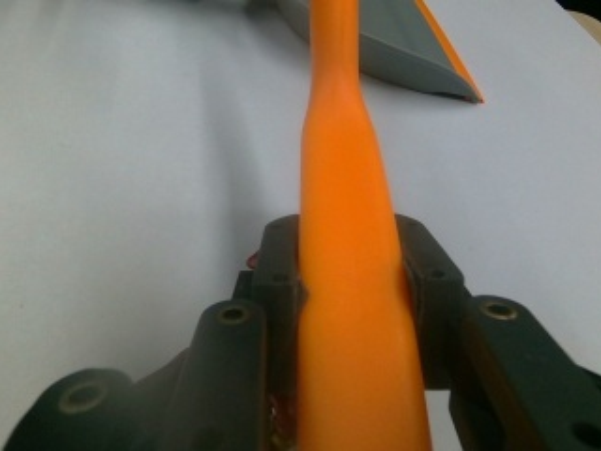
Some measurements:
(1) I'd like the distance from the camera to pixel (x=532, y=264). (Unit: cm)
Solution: 18.9 cm.
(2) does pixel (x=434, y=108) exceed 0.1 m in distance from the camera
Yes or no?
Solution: Yes.
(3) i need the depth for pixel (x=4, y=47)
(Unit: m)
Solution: 0.214 m.
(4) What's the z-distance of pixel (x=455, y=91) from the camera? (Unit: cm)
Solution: 26.0 cm.
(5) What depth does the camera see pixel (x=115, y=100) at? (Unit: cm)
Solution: 20.5 cm.
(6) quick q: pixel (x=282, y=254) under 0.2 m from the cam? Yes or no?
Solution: Yes.
